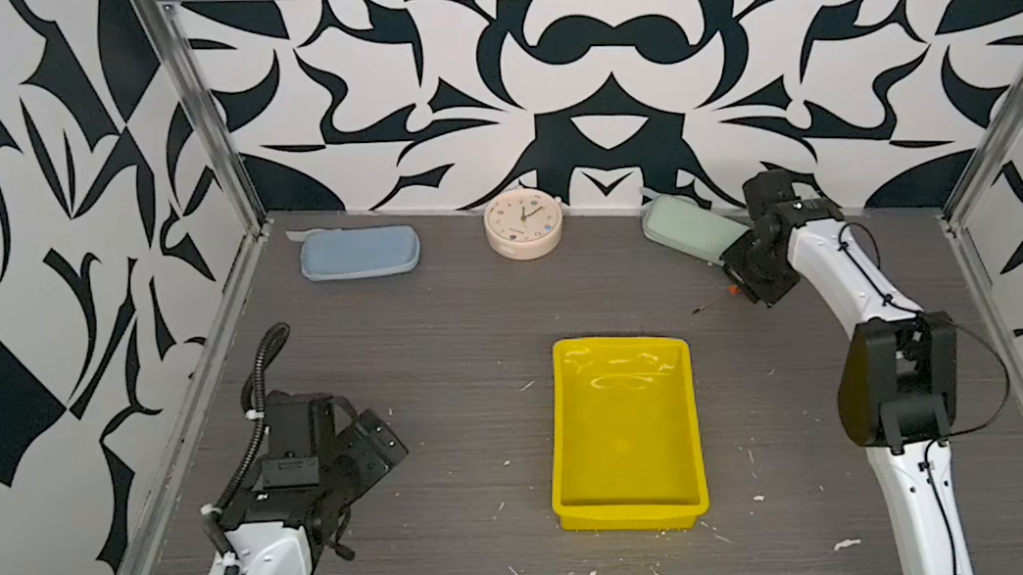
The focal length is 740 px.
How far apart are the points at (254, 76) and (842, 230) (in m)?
0.845
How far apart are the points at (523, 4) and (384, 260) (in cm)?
43.2
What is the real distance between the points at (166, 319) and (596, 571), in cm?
67.8
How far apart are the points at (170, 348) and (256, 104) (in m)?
0.380
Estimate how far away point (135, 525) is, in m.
0.950
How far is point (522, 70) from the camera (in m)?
1.074
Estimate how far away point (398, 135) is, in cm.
115.4
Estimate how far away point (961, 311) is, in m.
1.154
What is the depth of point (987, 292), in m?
1.198
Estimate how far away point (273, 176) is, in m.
1.221
